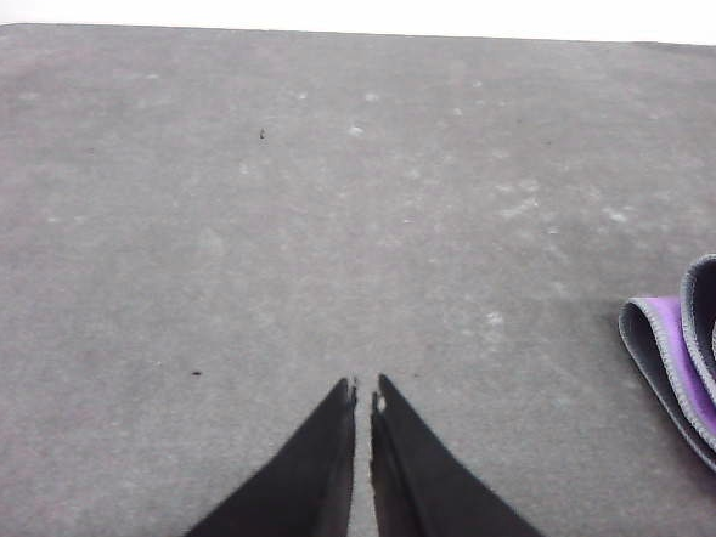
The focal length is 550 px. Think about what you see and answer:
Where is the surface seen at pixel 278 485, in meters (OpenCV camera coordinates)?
(-0.012, 0.032, 0.082)

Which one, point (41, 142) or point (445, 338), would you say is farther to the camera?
point (41, 142)

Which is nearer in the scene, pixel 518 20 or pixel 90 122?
pixel 90 122

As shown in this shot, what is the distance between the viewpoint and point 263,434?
0.770ft

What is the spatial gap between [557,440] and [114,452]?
0.185 metres

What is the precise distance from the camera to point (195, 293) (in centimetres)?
30.2

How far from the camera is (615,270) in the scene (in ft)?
1.095

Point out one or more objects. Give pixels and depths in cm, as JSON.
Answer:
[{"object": "clothes", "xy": [687, 366], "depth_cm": 24.9}]

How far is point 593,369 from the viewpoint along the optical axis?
27.1 centimetres

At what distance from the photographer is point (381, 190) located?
1.298 feet

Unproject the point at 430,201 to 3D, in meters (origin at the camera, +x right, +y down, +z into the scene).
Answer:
(0.051, -0.048, 0.388)

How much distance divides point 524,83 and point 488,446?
0.450m

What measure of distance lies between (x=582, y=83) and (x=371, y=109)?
243mm

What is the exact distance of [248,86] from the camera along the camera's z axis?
53.5 cm

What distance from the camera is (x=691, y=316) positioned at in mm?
261

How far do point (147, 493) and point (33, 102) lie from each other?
406mm

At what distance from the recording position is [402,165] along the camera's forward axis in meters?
0.426

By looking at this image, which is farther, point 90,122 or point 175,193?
point 90,122
